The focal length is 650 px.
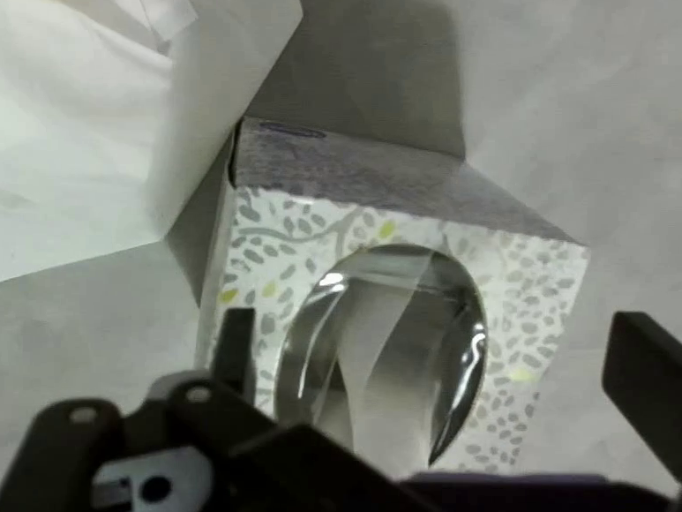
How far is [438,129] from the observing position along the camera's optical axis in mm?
314

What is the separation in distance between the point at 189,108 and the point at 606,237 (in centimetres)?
22.1

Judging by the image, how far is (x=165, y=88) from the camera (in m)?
0.27

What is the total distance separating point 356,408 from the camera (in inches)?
7.40

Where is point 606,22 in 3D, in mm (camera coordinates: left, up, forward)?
(-123, 108, 306)

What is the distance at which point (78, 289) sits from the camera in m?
0.33

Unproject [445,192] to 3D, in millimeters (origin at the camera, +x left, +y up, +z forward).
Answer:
(-37, 22, 229)

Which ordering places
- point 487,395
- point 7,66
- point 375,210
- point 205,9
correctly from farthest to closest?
point 205,9
point 7,66
point 487,395
point 375,210

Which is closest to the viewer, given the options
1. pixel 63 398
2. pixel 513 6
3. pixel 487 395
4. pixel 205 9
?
pixel 487 395

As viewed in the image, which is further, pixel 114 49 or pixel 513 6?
pixel 513 6

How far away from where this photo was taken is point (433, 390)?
20.7 cm

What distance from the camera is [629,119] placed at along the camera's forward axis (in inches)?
12.74

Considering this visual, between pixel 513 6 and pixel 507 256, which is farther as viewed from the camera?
pixel 513 6

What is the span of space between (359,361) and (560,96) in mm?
193

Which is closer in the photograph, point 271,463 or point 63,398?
point 271,463

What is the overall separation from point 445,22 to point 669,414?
21.4 cm

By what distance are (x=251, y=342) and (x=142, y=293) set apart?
0.21m

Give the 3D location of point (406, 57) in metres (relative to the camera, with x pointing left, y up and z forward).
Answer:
(-0.030, 0.092, 0.301)

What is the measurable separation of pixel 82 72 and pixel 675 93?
273mm

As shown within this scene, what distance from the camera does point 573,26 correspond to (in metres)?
0.30

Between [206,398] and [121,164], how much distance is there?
0.589 feet

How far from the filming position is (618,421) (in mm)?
387

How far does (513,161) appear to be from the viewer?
324 mm
